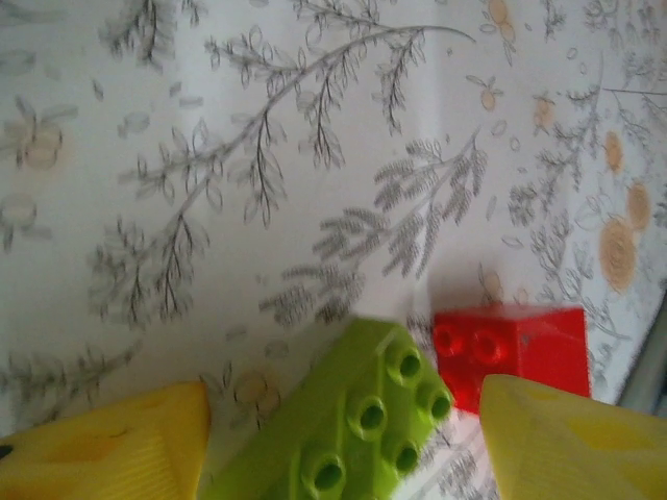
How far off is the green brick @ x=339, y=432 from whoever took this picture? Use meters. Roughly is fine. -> Maybe 0.09 m.
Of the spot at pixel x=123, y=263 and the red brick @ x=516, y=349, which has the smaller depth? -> Pretty sure it's the spot at pixel x=123, y=263.
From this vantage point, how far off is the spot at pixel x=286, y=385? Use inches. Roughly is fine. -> Its depth is about 4 in.
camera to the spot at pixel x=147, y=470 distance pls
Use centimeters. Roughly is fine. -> About 7 cm.
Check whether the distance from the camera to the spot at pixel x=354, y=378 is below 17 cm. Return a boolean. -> True
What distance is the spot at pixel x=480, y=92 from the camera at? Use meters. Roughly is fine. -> Somewhere near 0.16 m.
